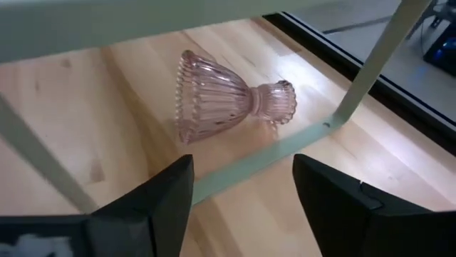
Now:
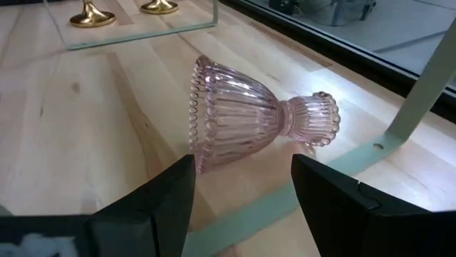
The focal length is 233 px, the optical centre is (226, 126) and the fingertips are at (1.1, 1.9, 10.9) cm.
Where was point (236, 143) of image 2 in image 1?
[215, 123]
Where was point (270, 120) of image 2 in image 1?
[241, 104]
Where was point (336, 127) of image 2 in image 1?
[293, 110]
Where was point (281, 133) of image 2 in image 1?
[251, 113]
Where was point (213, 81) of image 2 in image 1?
[198, 75]
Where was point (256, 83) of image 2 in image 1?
[232, 74]
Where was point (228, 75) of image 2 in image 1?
[210, 69]
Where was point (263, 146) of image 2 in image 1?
[236, 123]
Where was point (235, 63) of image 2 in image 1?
[216, 45]
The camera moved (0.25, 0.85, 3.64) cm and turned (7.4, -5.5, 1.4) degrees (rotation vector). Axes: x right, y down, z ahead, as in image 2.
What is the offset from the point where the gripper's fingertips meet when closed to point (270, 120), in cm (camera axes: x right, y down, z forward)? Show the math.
In image 1: (241, 104)
Lens distortion: small, but the shift is too small to rely on once the turn is undone
Estimated depth ≈ 13.4 cm
Right of the camera = (x − centre x) × depth ÷ focal length = (270 − 226) × 13.4 ÷ 233 = 2.5 cm
Down from the camera = (y − centre y) × depth ÷ focal length = (120 − 126) × 13.4 ÷ 233 = -0.3 cm
From the fingertips = (right, down, depth) − fingertips = (2.5, -0.3, 13.4) − (1.1, 1.9, 10.9) = (1.4, -2.2, 2.5) cm
Between the fingers? no
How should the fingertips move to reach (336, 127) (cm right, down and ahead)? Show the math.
In image 1: (293, 110)
Lens distortion: small
Without the rotation = (293, 110) rotated by (-7.4, 5.5, -1.4) degrees = (318, 138)
Shift in x = 318 − 336 = -18 px
Pixels from centre = 318 − 226 = 92 px
Depth = (focal length × move right − pixels from centre × move ahead) ÷ shift = (233 × 0.25 − 92 × 3.64) ÷ (-18) = (58.25 − 334.88) ÷ (-18) = -276.63 ÷ (-18) = 15.4 cm
Right of the camera = (x − centre x) × depth ÷ focal length = (336 − 226) × 15.4 ÷ 233 = 7.3 cm
Down from the camera = (y − centre y) × depth ÷ focal length = (127 − 126) × 15.4 ÷ 233 = 0.1 cm
From the fingertips = (right, down, depth) − fingertips = (7.3, 0.1, 15.4) − (1.1, 1.9, 10.9) = (6.2, -1.8, 4.5) cm
Between the fingers? no
